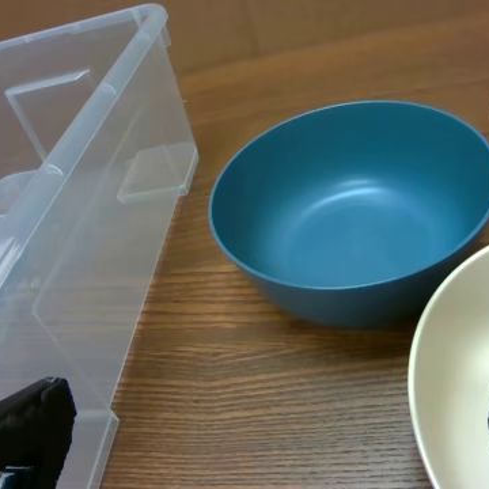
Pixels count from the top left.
does the blue bowl seen at (x=353, y=197) fall within 61 centimetres of gripper tips
Answer yes or no.
Answer:
yes
